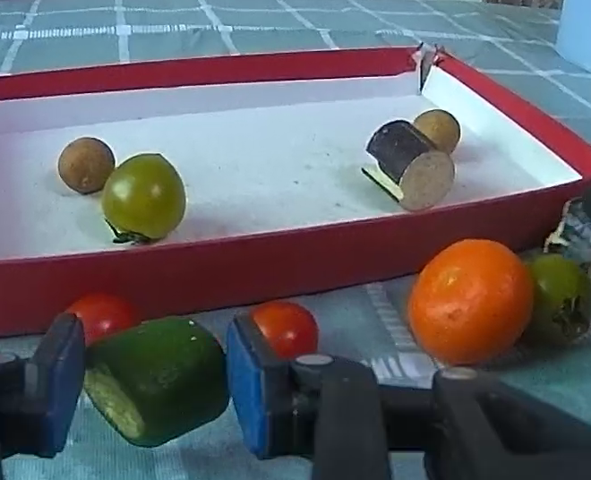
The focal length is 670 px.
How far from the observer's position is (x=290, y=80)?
1.363 ft

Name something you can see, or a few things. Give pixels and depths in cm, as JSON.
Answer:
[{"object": "red box", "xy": [142, 295], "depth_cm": 22.1}, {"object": "green tomato", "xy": [142, 197], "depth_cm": 25.9}, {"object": "small green fruit", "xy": [558, 299], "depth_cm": 23.0}]

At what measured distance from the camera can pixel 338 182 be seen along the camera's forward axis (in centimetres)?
33.9

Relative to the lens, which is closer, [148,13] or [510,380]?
[510,380]

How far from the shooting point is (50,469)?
169 mm

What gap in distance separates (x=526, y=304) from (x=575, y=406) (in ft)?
0.133

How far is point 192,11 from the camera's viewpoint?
0.642 m

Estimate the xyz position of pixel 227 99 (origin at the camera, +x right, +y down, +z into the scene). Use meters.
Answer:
(-0.041, -0.086, 0.401)

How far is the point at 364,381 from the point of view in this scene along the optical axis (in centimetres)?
10.1

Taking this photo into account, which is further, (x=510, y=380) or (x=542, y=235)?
(x=542, y=235)

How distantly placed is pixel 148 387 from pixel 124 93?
10.59 inches

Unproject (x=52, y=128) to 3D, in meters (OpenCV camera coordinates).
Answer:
(-0.139, -0.064, 0.362)

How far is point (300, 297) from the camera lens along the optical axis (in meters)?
0.256

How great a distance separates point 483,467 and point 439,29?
0.641 meters

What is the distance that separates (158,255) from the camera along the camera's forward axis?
0.701 ft

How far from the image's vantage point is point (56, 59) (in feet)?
1.556

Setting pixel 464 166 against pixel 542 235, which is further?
pixel 464 166

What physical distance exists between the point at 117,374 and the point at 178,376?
14 mm
